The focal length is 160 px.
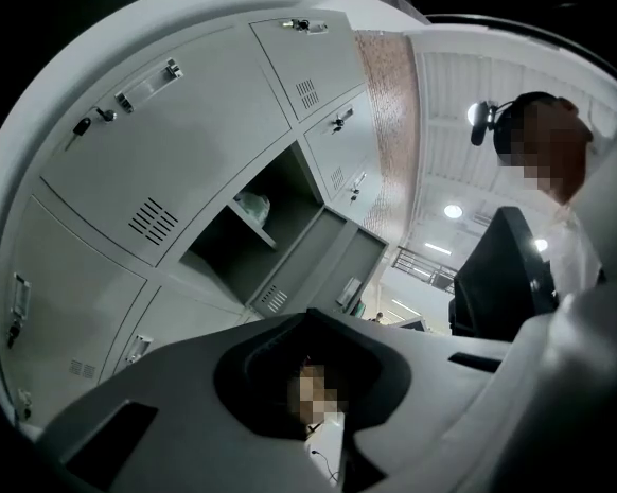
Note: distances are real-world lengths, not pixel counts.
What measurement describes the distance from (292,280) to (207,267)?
0.308 m

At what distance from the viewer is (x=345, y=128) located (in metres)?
0.469

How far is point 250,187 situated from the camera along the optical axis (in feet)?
2.298

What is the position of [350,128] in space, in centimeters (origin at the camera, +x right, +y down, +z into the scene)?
(15.6, -42.8, 48.9)

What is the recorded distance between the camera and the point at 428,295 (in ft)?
13.238

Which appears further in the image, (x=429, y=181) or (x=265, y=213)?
(x=429, y=181)

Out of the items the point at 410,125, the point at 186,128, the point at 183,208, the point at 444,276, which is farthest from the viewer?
the point at 444,276

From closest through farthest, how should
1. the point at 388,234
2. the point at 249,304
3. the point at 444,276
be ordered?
the point at 249,304 → the point at 388,234 → the point at 444,276

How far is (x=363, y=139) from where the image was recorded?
1.882ft

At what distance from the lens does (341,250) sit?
0.503 m

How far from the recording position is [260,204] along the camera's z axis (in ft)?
1.633

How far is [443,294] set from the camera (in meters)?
3.944

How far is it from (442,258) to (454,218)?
1.587 m

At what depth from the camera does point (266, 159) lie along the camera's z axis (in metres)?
0.328

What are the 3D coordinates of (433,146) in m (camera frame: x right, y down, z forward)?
(3.067, -2.381, 2.907)

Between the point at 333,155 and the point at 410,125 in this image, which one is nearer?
the point at 333,155

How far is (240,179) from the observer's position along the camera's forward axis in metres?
0.304

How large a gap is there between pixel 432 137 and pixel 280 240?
4.468m

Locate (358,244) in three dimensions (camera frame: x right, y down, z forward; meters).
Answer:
(0.167, -0.006, 0.520)

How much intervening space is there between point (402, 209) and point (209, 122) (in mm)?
4192

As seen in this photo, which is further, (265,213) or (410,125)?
(410,125)

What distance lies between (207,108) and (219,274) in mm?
532

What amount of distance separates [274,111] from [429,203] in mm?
5716
